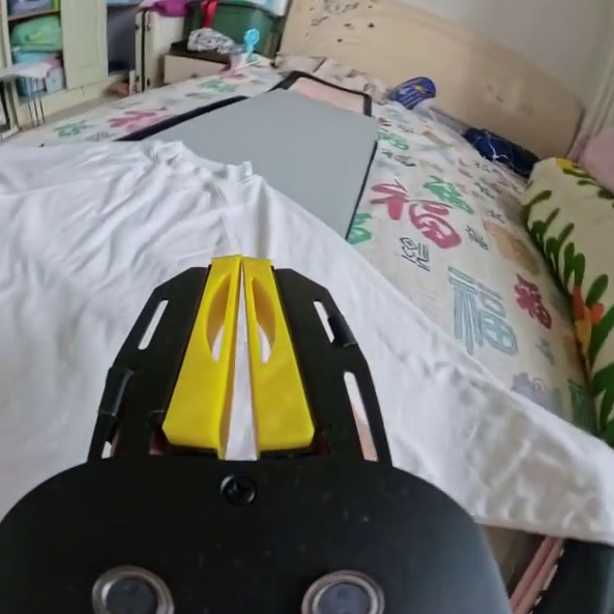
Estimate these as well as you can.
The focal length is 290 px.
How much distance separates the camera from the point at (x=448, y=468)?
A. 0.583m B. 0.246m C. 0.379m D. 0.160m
C

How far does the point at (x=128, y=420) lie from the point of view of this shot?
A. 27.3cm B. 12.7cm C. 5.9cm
C

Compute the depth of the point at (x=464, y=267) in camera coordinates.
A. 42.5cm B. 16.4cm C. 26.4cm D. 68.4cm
D

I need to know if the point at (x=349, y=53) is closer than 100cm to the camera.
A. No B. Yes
A

